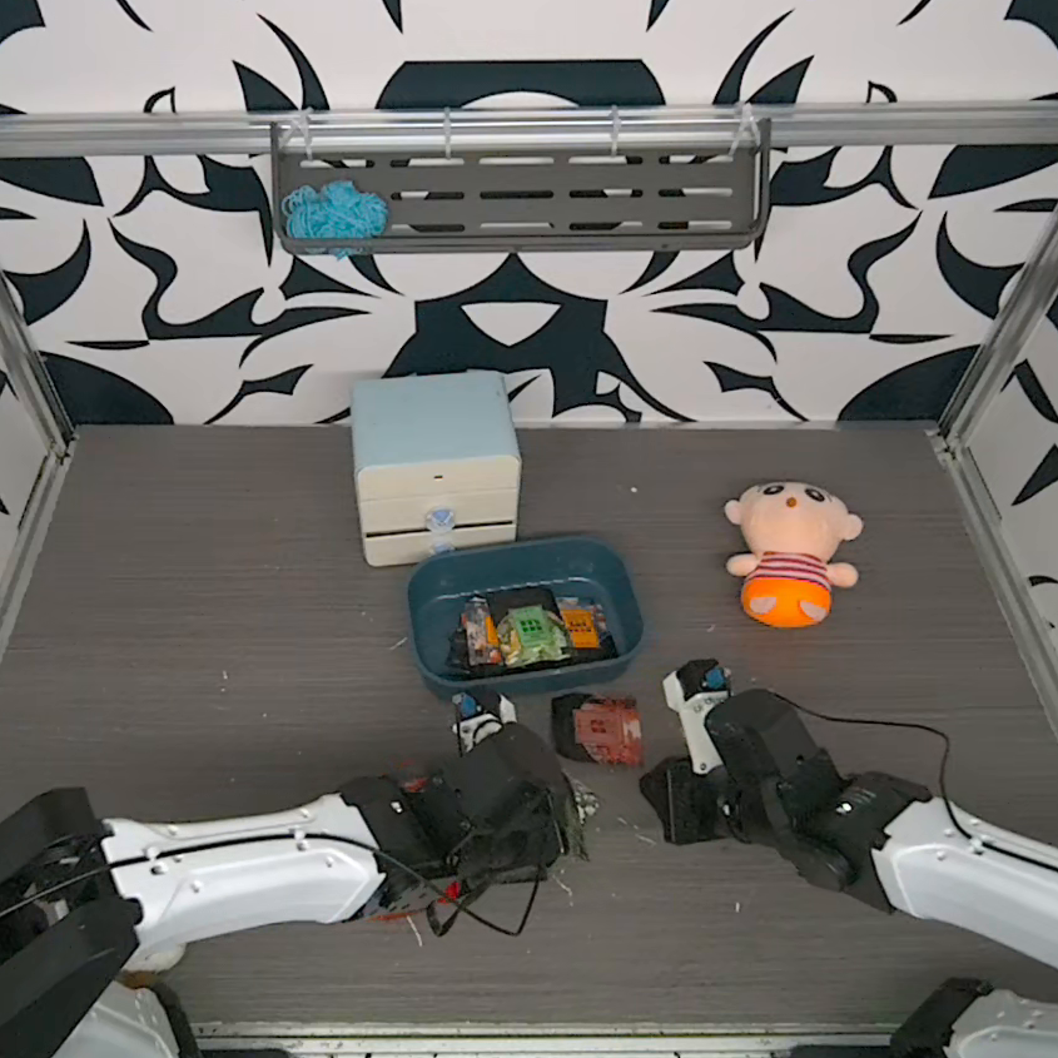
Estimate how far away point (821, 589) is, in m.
1.006
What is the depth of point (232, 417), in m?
1.252
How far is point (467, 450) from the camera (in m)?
0.986
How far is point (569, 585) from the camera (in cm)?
106.1
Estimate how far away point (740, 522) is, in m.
1.073
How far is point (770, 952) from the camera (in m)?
0.834
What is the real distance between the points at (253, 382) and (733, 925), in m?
0.823
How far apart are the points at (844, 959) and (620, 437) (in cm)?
67.1
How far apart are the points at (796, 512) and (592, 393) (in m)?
0.319
